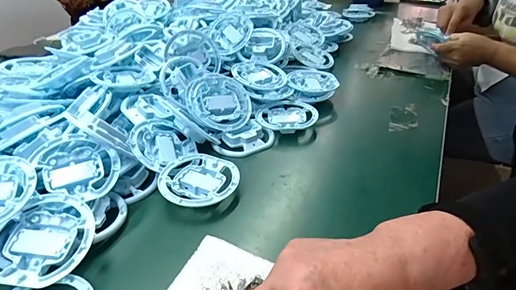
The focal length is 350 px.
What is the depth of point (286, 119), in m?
0.61
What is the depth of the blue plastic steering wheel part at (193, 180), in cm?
47.0
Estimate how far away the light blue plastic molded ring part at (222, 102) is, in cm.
59.2
